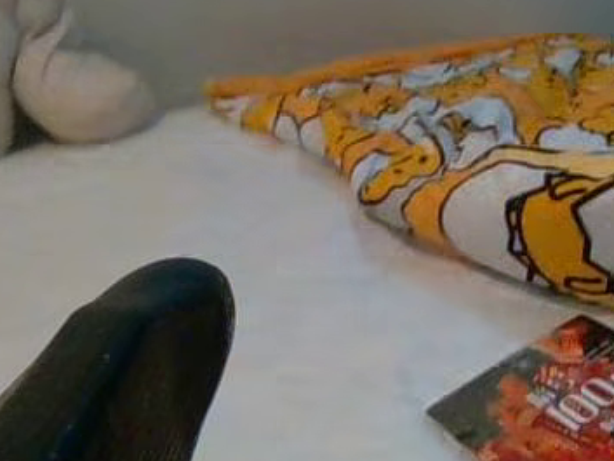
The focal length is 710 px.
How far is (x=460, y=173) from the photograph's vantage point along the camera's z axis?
24.23 inches

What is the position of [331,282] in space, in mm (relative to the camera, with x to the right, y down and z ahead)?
(22, 46, 634)

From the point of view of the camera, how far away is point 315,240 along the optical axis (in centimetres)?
71.9

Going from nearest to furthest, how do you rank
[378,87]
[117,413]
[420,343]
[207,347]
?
1. [117,413]
2. [207,347]
3. [420,343]
4. [378,87]

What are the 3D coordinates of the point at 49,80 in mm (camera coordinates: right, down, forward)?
(-399, -234, 1167)

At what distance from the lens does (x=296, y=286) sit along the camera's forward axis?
0.639 m

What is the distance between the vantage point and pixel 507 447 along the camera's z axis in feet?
1.296

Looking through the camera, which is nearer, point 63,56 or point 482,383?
point 482,383

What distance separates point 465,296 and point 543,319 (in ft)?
0.234

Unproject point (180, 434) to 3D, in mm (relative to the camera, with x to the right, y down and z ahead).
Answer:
(-15, 24, 88)

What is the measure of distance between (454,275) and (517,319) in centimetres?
8.8

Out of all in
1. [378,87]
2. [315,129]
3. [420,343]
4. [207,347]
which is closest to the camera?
[207,347]

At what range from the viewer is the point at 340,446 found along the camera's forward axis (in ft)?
1.425

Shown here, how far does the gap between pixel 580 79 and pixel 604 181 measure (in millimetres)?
641

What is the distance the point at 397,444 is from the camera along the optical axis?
42.5 cm

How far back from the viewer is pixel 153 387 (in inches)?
3.10

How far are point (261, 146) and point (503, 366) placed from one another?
0.649 meters

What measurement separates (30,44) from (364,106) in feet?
1.767

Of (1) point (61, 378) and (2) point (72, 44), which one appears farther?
(2) point (72, 44)

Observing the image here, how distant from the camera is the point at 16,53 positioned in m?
1.177

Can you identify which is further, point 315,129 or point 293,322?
point 315,129

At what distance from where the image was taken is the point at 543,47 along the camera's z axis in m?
1.304

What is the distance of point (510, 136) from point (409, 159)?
0.631 feet
